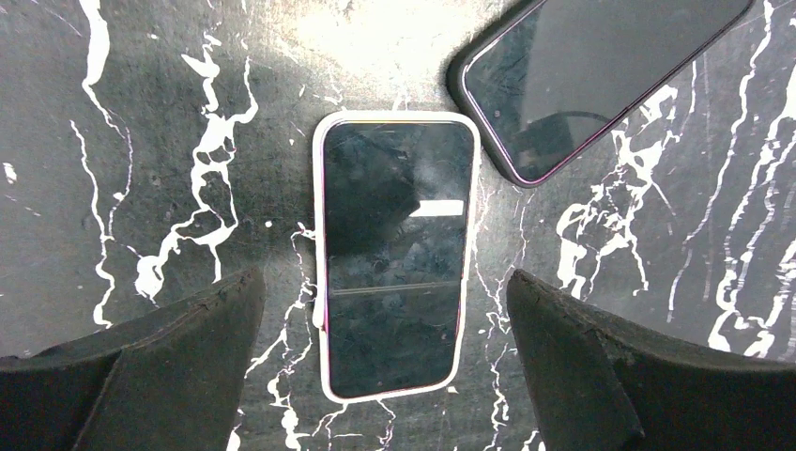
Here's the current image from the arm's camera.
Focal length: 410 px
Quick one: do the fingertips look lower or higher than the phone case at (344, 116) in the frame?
lower
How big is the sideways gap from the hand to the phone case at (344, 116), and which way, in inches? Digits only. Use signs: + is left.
0.7
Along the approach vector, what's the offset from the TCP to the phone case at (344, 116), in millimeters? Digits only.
61
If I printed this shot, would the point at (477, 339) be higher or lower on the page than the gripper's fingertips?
lower
